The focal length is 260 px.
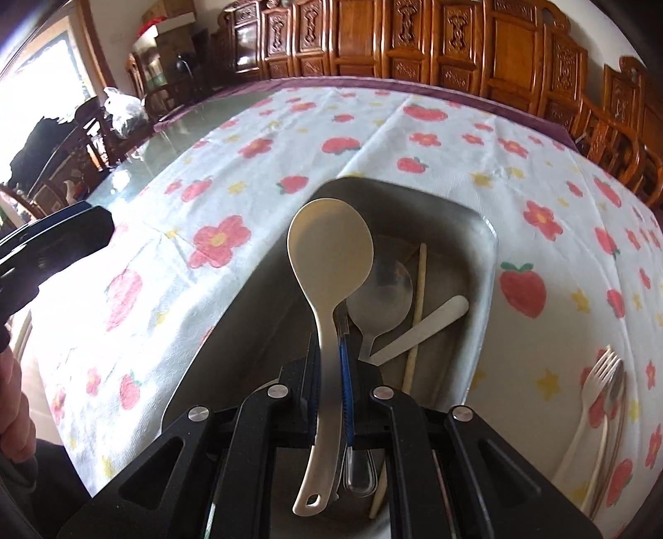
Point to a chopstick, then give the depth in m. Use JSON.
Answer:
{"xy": [421, 282], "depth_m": 0.171}

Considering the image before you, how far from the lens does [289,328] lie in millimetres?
171

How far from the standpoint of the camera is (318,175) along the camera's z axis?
26.4 cm

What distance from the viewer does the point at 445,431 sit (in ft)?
0.209

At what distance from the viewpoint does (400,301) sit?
0.152 metres

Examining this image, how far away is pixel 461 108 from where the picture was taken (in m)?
0.360

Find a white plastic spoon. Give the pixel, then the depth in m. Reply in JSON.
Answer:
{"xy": [431, 324], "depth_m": 0.148}

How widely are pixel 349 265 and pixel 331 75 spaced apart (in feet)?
4.225

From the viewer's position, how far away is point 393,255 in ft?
0.627

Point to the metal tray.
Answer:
(485, 282)

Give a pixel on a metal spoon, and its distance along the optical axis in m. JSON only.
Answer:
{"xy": [385, 299], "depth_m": 0.153}

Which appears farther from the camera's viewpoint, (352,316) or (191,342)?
(191,342)

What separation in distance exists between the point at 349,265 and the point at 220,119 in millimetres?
538

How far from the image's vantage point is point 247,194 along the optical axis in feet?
0.865

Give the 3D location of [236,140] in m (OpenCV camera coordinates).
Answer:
(-0.155, -0.232, 0.359)

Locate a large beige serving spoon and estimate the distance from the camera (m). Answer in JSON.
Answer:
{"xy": [331, 253], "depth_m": 0.141}

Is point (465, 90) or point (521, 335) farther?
point (465, 90)

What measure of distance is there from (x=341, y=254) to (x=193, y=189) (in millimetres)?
265

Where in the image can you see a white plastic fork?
[600, 381]

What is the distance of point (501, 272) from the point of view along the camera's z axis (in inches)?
6.82

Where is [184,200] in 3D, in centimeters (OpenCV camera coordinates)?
(-18.9, -10.2, 28.2)

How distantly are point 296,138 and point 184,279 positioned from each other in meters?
0.249

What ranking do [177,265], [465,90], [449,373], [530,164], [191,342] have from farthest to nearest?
[465,90]
[530,164]
[177,265]
[191,342]
[449,373]
